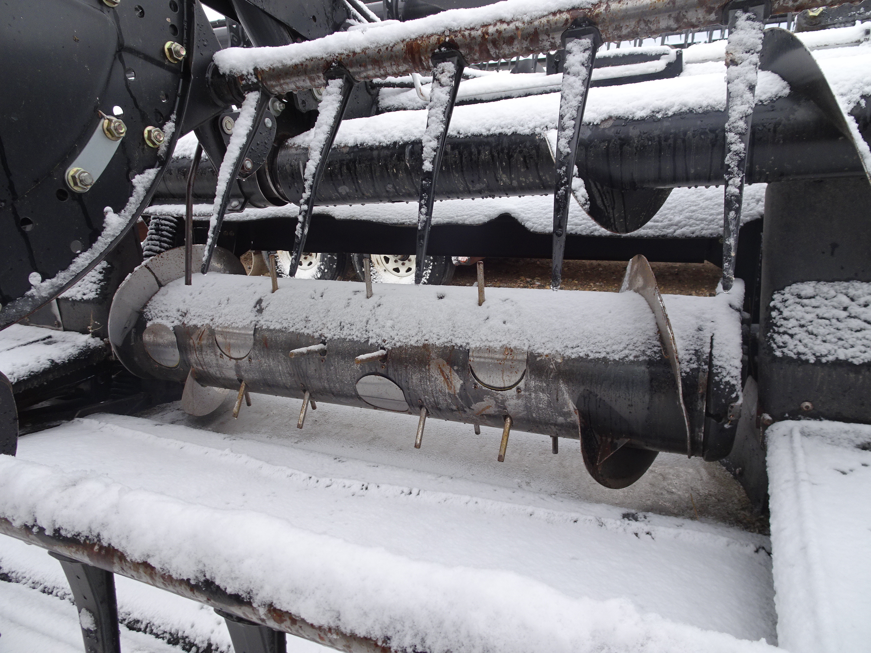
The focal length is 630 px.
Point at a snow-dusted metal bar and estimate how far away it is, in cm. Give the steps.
Pixel: (739, 125)
Endpoints: (726, 290), (746, 10)
Size in pixels = √((746 - 726)² + (290 - 10)²) = 281 px
Physical size ≈ 31.5 cm
Depth = focal length × physical size / size in pixels = 630 × 31.5 / 281 = 70.6 cm
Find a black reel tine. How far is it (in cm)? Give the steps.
Pixel: (436, 142)
Endpoints: (415, 283), (449, 50)
Size in pixels = √((449 - 415)² + (283 - 50)²) = 235 px
Physical size ≈ 30.5 cm
Depth = focal length × physical size / size in pixels = 630 × 30.5 / 235 = 81.8 cm
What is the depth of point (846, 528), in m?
0.592
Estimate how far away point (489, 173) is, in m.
0.964
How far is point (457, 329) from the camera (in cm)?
90.6
